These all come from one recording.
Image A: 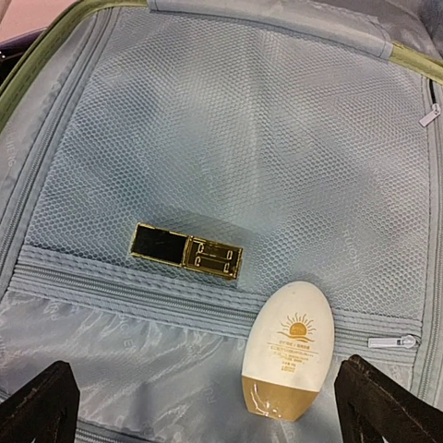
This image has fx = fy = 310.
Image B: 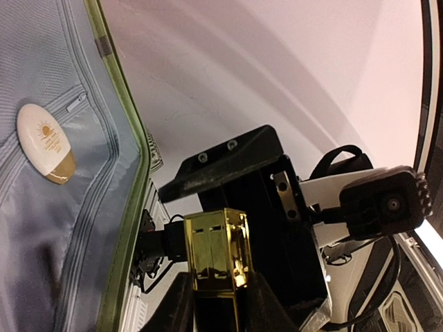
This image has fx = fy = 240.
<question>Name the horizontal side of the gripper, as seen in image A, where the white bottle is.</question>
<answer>Right</answer>
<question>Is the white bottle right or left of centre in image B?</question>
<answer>Left</answer>
